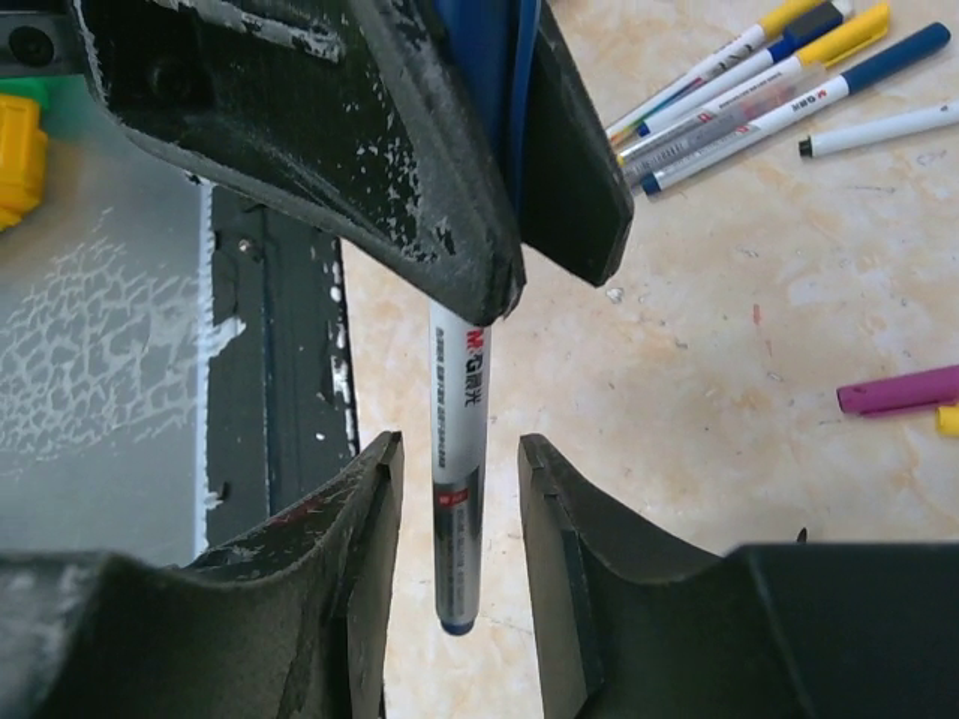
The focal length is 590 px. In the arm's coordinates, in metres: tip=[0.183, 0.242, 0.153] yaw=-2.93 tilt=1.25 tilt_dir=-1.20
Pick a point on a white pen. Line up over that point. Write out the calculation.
White pen: pixel (901, 126)
Going straight down, the gripper lands at: (597, 503)
Offset right in the picture ≈ 0.147 m
Offset up in the picture ≈ 0.152 m
Picture right, in the arm's axes = (cos(yaw), sin(yaw)) = (cos(-2.93), sin(-2.93)) = (-0.978, -0.210)
Picture up, in the arm's axes = (-sin(yaw), cos(yaw)) = (0.210, -0.978)
Move = offset right · picture right + offset up · picture up = 0.147 · (-0.978, -0.210) + 0.152 · (0.210, -0.978) = (-0.112, -0.180) m
Goal = tip + move = (0.183, 0.242) + (-0.112, -0.180) = (0.071, 0.062) m
Length of the move = √((-0.112)² + (-0.180)²) = 0.212 m
Lined up to begin with (within 0.02 m)? 0.212 ≥ 0.02, so no
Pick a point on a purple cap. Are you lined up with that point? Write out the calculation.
Purple cap: pixel (923, 390)
Going straight down, the gripper lands at: (597, 503)
Offset right in the picture ≈ 0.131 m
Offset up in the picture ≈ 0.034 m
Picture right, in the arm's axes = (cos(yaw), sin(yaw)) = (cos(-2.93), sin(-2.93)) = (-0.978, -0.210)
Picture up, in the arm's axes = (-sin(yaw), cos(yaw)) = (0.210, -0.978)
Move = offset right · picture right + offset up · picture up = 0.131 · (-0.978, -0.210) + 0.034 · (0.210, -0.978) = (-0.121, -0.061) m
Goal = tip + move = (0.183, 0.242) + (-0.121, -0.061) = (0.062, 0.181) m
Length of the move = √((-0.121)² + (-0.061)²) = 0.136 m
Lined up (within 0.02 m)? 0.136 ≥ 0.02, so no
